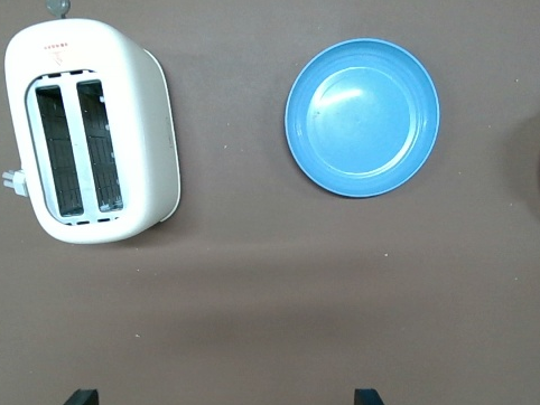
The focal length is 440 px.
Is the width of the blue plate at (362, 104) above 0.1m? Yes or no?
yes
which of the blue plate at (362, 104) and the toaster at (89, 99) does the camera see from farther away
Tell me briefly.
The blue plate, it's more distant.
